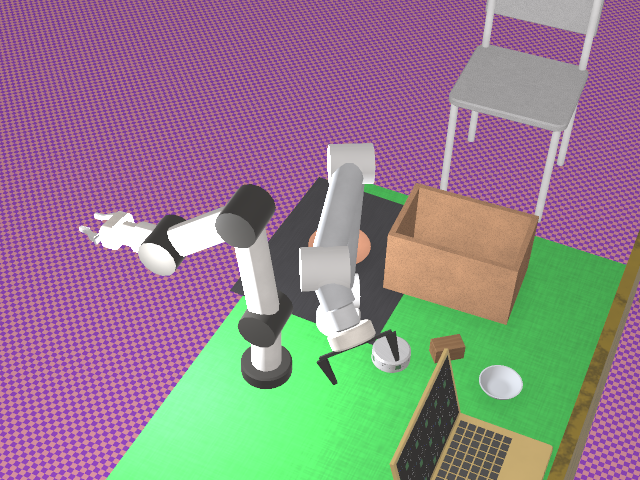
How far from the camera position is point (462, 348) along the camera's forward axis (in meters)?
2.252

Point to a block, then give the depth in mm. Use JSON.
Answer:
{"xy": [450, 343], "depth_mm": 2256}

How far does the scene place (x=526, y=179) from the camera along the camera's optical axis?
4.127 meters

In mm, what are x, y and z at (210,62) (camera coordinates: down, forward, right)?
(-809, 4692, -499)

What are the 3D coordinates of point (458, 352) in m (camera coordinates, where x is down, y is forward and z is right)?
(0.247, 2.258, 0.304)

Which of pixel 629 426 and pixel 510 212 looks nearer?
pixel 510 212

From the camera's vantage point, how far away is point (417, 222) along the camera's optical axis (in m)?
2.514

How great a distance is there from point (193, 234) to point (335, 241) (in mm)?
334

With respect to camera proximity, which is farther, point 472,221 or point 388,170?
point 388,170

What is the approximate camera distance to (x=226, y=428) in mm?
2124

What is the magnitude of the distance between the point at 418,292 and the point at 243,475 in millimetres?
625

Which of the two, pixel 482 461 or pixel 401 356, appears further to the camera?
pixel 401 356

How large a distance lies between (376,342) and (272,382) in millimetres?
250

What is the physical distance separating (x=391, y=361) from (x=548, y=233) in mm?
1840

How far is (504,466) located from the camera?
2.057 meters

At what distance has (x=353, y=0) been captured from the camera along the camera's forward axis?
5128mm

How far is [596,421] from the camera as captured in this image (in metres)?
3.250

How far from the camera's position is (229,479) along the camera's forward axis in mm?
2034
